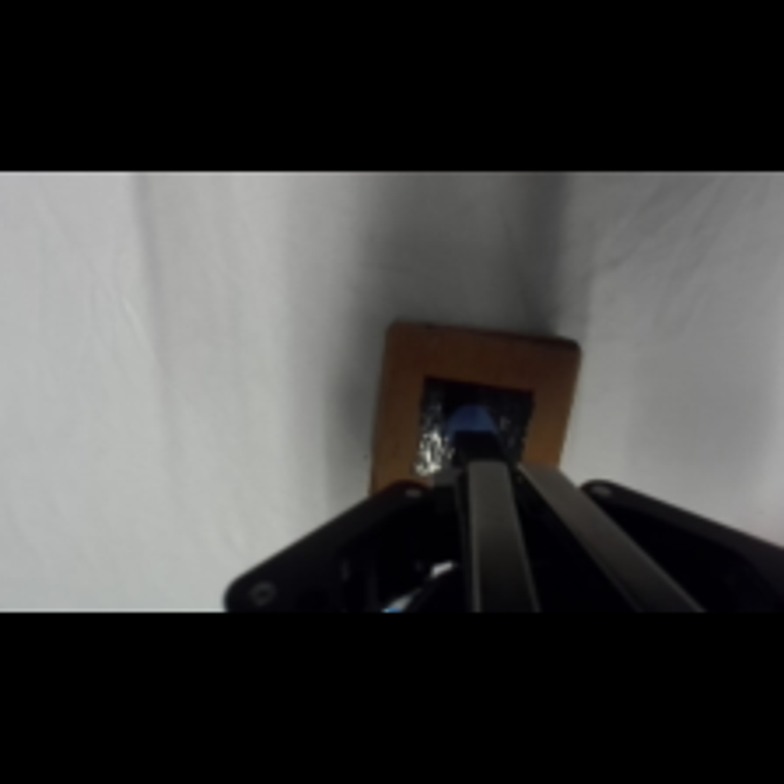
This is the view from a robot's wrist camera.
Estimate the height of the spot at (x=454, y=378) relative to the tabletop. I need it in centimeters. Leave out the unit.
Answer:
3.8
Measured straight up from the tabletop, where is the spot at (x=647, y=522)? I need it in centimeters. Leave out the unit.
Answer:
13.7
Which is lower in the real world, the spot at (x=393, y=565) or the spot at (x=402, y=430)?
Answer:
spot at (x=402, y=430)
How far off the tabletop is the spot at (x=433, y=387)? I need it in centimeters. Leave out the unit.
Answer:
3.8
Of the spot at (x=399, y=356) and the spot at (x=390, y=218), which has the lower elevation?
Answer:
spot at (x=390, y=218)
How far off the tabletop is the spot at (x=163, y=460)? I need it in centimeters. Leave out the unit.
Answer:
0.0
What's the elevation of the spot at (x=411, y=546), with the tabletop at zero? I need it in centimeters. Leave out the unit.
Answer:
13.2
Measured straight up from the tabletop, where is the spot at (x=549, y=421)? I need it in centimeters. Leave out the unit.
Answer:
3.8
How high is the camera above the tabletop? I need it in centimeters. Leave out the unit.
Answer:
22.9
